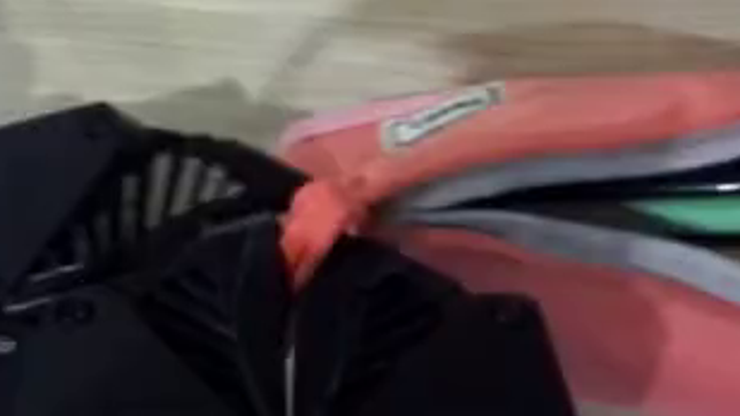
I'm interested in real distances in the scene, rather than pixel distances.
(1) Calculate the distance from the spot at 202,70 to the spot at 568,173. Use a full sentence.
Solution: The straight-line distance between the spot at 202,70 and the spot at 568,173 is 135 mm.
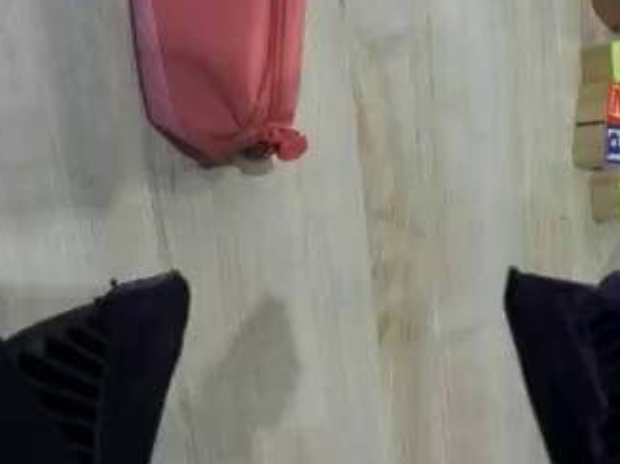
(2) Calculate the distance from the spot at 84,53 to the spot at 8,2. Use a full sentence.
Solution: The straight-line distance between the spot at 84,53 and the spot at 8,2 is 41 mm.
